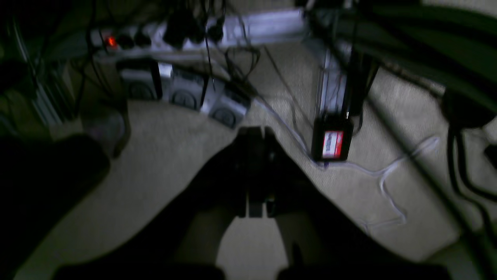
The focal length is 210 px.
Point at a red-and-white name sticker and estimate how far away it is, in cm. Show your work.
Location: (334, 136)
Edge pixels: (331, 158), (334, 131)
Span in the image = √((334 - 331)² + (158 - 131)²) = 27 px
Real span ≈ 8.3 cm
Distance = focal length · real span / span in the image = 210 · 8.3 / 27 = 64.6 cm
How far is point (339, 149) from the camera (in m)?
0.621
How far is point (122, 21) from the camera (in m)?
0.475
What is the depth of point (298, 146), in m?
0.730
